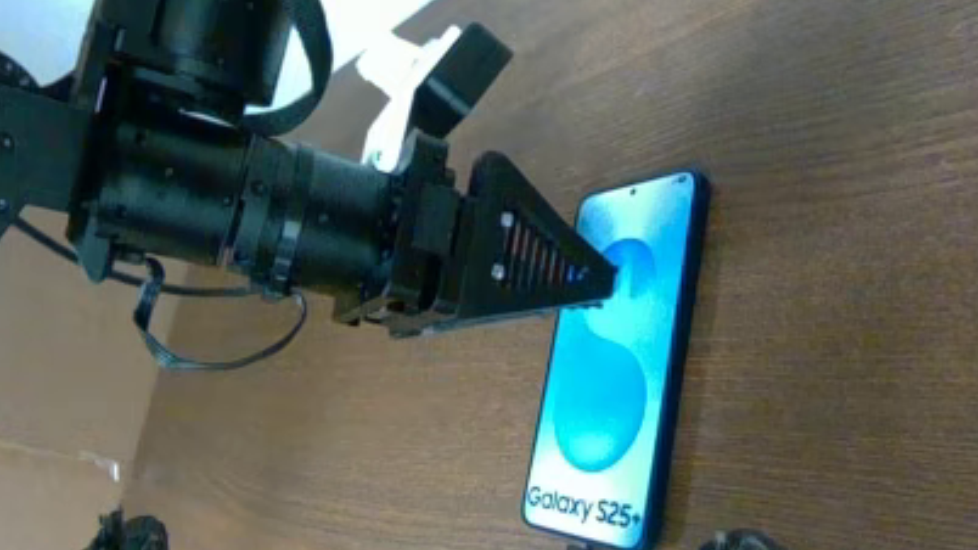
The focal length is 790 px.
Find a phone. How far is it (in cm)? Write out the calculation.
Position in the image: (616, 356)
Edge pixels: (587, 537), (641, 184)
Apparent span = sqrt((641 - 587)^2 + (537 - 184)^2) = 357 px
True span ≈ 15.3 cm
Depth = focal length * true span / apparent span = 790 * 15.3 / 357 = 33.9 cm
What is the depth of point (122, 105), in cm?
28.2
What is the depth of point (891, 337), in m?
0.251
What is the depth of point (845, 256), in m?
0.274
